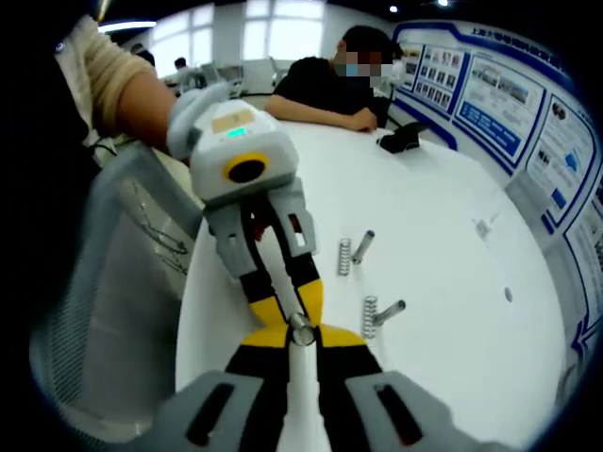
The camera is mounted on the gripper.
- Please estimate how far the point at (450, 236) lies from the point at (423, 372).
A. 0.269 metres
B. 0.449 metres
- A
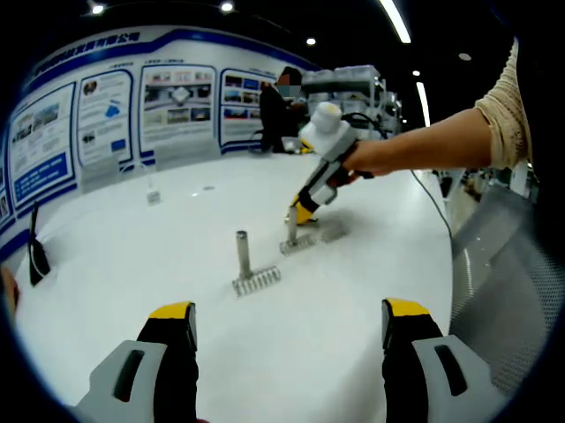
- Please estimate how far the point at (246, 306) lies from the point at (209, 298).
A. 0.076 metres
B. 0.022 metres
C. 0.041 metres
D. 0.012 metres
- C
